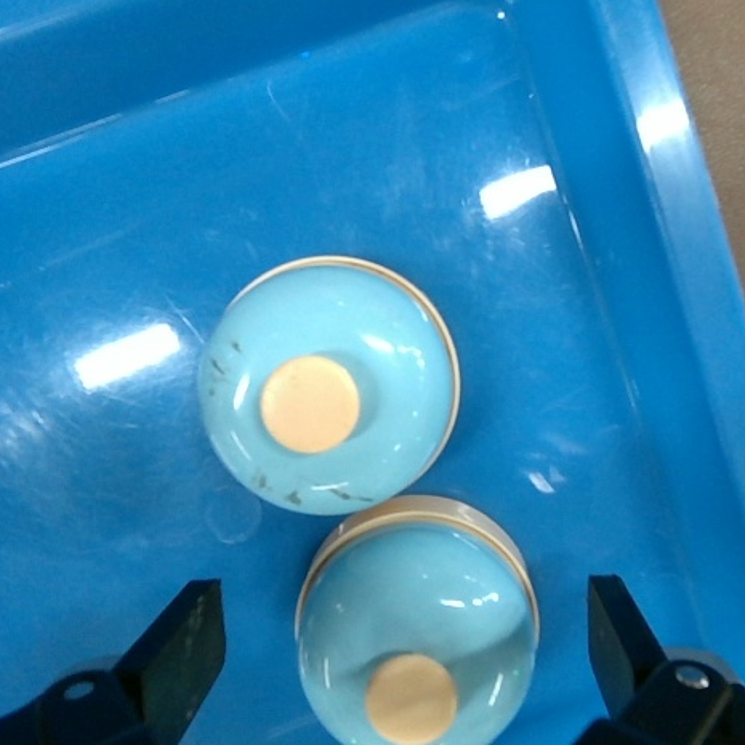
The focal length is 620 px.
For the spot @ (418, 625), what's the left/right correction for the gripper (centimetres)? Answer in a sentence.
For the fingers to line up with the spot @ (418, 625), the hand should shift 0.5 cm to the right.

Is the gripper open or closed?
Open

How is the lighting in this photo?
The scene is brightly lit, with white glare reflecting off the shiny surfaces.

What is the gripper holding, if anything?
Nothing

